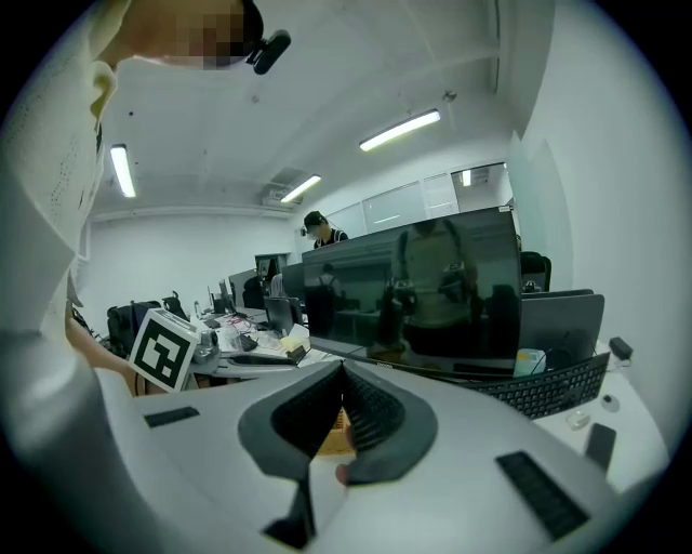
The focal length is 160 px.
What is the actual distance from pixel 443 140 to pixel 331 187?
2.40 metres

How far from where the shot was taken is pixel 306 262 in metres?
0.57

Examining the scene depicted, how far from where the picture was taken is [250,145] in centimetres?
213.1

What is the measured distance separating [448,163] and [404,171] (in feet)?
2.38

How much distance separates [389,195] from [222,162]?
10.648 feet

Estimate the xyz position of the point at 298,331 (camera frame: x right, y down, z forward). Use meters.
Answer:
(-0.250, 0.281, 0.848)

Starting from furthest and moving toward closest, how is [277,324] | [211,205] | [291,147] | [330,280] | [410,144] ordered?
1. [211,205]
2. [291,147]
3. [410,144]
4. [277,324]
5. [330,280]

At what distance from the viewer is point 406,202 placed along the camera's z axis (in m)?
2.55

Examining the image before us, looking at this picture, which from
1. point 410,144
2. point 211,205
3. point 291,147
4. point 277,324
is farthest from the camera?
point 211,205

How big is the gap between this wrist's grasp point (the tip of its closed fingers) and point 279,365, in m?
0.12

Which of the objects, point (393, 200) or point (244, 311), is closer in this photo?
point (244, 311)

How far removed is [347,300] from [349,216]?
10.270ft

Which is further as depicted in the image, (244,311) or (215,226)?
(215,226)

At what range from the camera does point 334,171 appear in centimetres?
318.0

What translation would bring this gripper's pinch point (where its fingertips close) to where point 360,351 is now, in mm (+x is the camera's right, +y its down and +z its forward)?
(53, 156, 348)

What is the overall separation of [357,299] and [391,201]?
9.172ft

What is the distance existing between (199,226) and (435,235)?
14.514 ft

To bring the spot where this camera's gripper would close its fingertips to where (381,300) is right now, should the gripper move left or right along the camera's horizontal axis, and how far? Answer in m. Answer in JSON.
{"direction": "right", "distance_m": 0.100}

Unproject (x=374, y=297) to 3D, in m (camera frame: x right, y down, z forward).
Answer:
(0.078, 0.044, 0.419)

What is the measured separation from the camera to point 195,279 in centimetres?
280.1

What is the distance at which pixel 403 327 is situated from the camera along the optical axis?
37.4cm

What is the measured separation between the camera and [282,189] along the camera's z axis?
140.11 inches

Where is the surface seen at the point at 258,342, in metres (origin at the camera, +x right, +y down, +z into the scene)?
(-0.534, 0.388, 0.908)

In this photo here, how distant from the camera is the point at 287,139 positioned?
2256mm

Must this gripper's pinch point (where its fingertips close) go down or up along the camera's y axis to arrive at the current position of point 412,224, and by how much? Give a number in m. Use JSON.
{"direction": "up", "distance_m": 0.181}

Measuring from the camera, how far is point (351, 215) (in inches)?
127.71

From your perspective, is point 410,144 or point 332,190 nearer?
point 410,144
